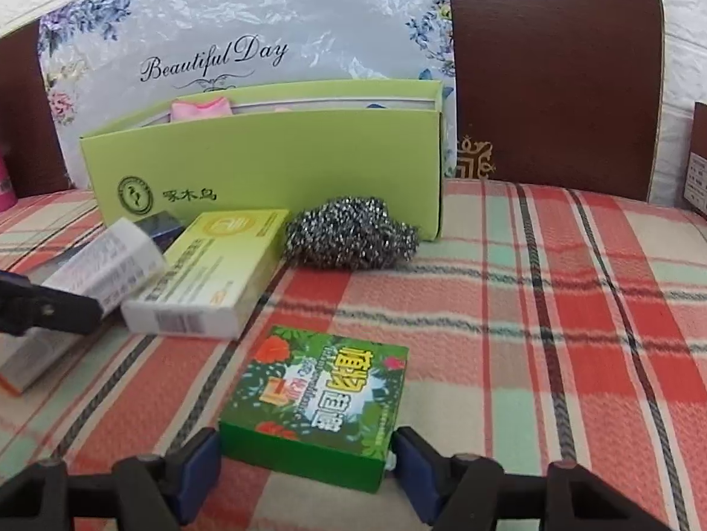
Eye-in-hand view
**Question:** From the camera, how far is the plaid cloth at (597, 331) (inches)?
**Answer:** Somewhere near 8.0 in.

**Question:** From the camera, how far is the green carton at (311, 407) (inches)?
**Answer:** Somewhere near 5.6 in.

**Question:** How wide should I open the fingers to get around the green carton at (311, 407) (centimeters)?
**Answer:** I'd say 5.3 cm.

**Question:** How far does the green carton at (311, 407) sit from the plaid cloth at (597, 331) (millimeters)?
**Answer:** It's about 167 mm.

